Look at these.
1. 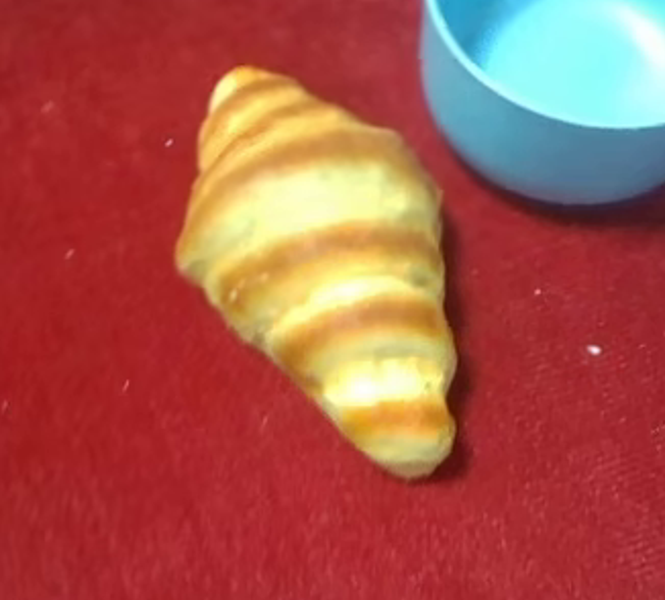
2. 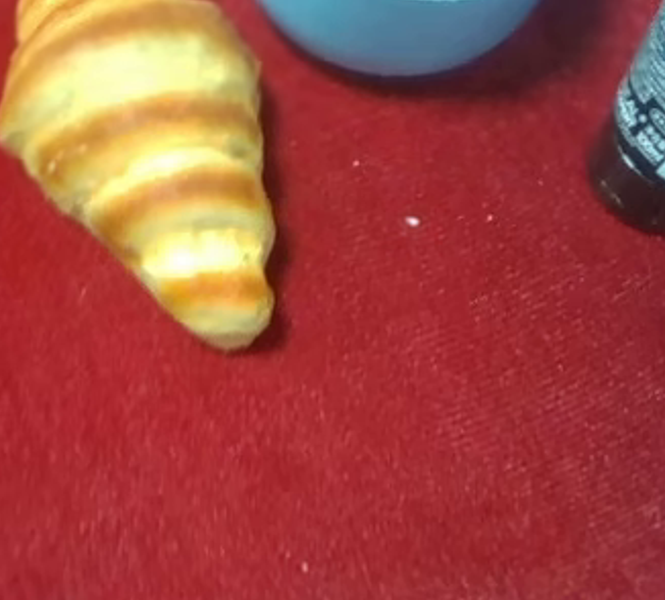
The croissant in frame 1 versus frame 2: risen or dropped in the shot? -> dropped
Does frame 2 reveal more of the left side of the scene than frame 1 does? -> no
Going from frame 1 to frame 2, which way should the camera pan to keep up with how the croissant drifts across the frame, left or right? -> left
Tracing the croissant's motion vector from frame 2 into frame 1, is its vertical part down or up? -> down
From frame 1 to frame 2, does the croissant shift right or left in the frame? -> left
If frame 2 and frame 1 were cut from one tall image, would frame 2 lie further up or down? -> down
